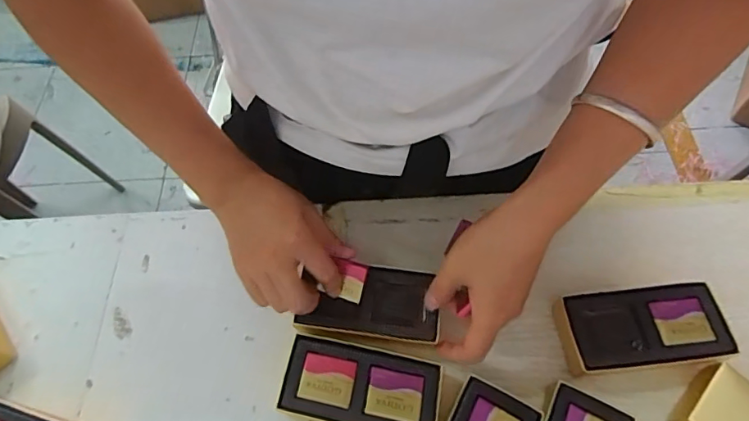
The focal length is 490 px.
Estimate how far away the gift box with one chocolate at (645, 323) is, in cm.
38.1
